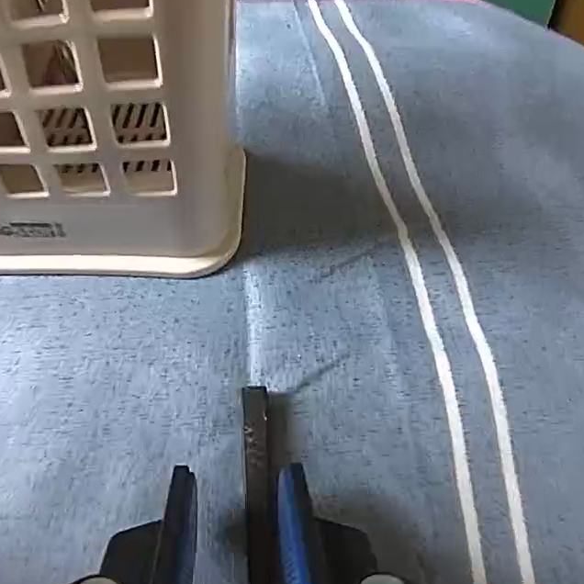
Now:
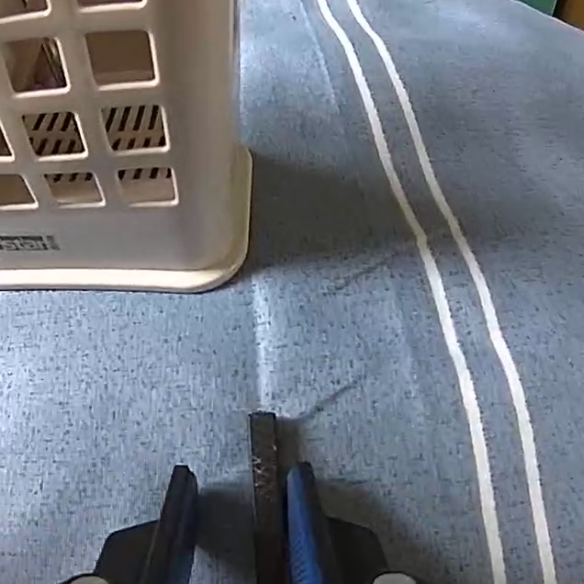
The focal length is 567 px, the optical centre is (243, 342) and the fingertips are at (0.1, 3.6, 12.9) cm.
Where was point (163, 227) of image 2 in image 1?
[163, 216]
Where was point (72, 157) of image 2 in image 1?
[80, 149]
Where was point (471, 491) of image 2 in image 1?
[447, 463]
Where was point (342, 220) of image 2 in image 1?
[328, 214]
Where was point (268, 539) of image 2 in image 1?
[259, 512]
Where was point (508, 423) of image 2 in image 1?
[482, 401]
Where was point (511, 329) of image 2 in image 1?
[486, 315]
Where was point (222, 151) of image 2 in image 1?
[218, 149]
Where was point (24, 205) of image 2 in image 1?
[35, 193]
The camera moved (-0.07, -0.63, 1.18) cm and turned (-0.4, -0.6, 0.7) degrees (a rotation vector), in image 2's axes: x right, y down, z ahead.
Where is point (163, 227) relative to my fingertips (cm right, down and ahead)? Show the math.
Same point in image 1: (163, 216)
Lens distortion: small
With the camera's turn undone = (163, 216) rotated by (0.4, 0.6, -0.7) degrees = (167, 213)
Disparity in y = 213 - 227 = -14 px
Pixels from centre = 213 - 342 = -129 px
Depth = (focal length * move down - pixels from centre * move ahead) / disparity = (567 * (-0.63) - (-129) * 1.18) / (-14) = (-357.21 - (-152.22)) / (-14) = -204.99 / (-14) = 14.6 cm
Right of the camera = (x - centre x) * depth / focal length = (163 - 243) * 14.6 / 567 = -2.1 cm
Down from the camera = (y - centre y) * depth / focal length = (227 - 342) * 14.6 / 567 = -3.0 cm
Offset = (right, down, depth) - fingertips = (-2.1, -3.0, 14.6) - (0.1, 3.6, 12.9) = (-2.2, -6.6, 1.7) cm
Between the fingers? no
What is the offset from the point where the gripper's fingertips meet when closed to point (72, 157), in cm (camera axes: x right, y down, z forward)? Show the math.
Same point in image 1: (80, 149)
Lens distortion: large, but it mostly cancels out here
With the camera's turn undone = (80, 149) rotated by (0.4, 0.6, -0.7) degrees = (84, 147)
Disparity in x = 84 - 72 = 12 px
Pixels from centre = 84 - 243 = -159 px
Depth = (focal length * move right - pixels from centre * move ahead) / disparity = (567 * (-0.07) - (-159) * 1.18) / 12 = (-39.69 - (-187.62)) / 12 = 147.93 / 12 = 12.3 cm
Right of the camera ~ -4.0 cm
Down from the camera ~ -4.3 cm
Offset = (right, down, depth) - fingertips = (-4.0, -4.3, 12.3) - (0.1, 3.6, 12.9) = (-4.1, -7.9, -0.6) cm
Between the fingers? no
